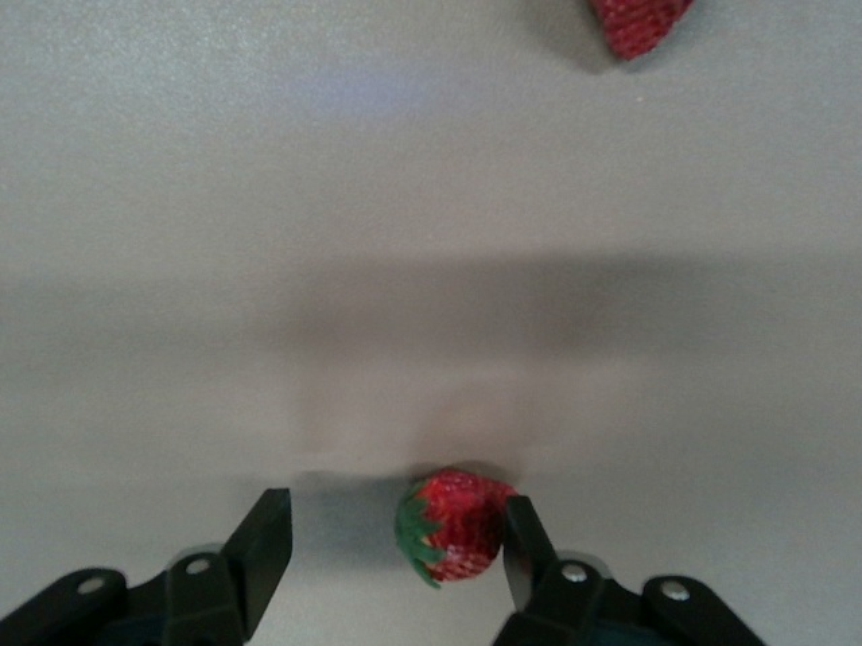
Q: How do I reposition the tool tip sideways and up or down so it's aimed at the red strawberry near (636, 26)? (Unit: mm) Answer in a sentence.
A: Shift it 56mm right and 132mm up.
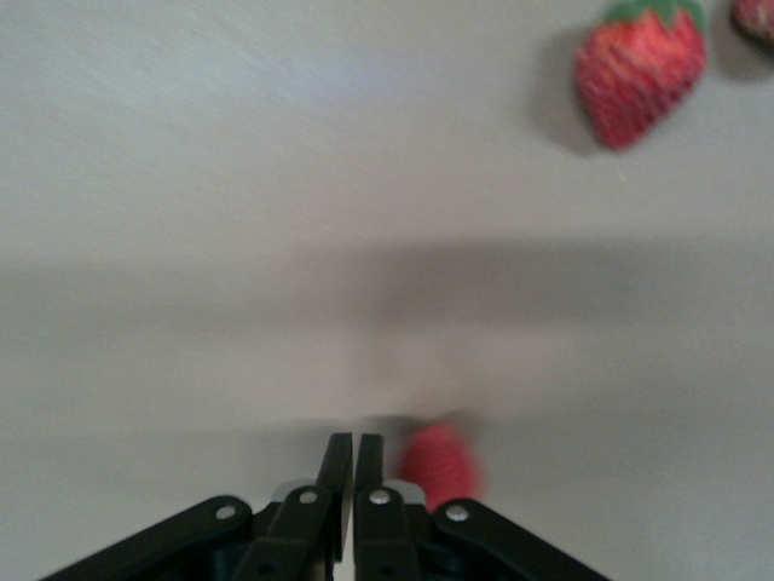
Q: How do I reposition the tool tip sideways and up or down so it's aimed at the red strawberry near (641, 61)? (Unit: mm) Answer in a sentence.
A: Shift it 75mm right and 124mm up.
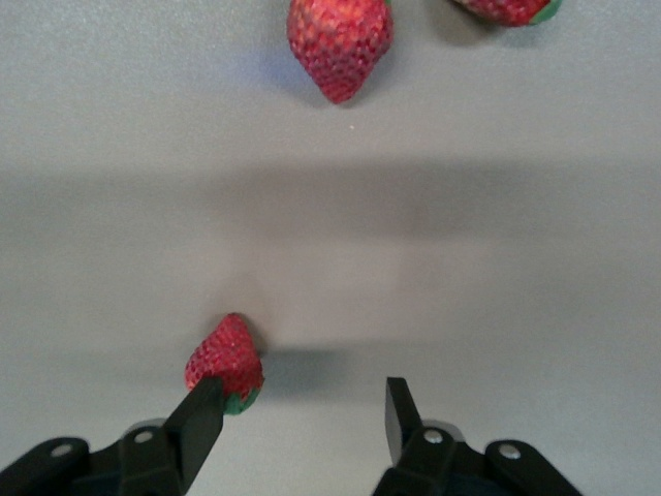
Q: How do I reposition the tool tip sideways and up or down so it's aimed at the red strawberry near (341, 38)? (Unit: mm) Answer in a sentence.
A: Shift it 13mm right and 124mm up.
